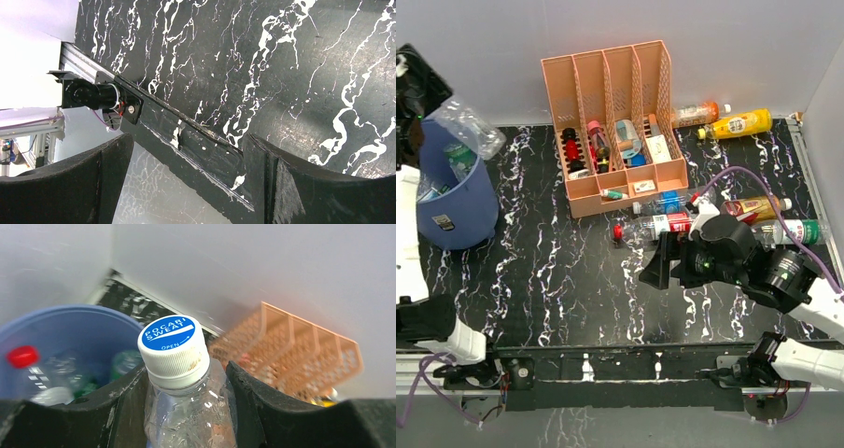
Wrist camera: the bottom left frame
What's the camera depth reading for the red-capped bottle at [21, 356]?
10.6 inches.
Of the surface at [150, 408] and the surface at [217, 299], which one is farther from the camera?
The surface at [217, 299].
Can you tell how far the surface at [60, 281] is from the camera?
16.7 inches.
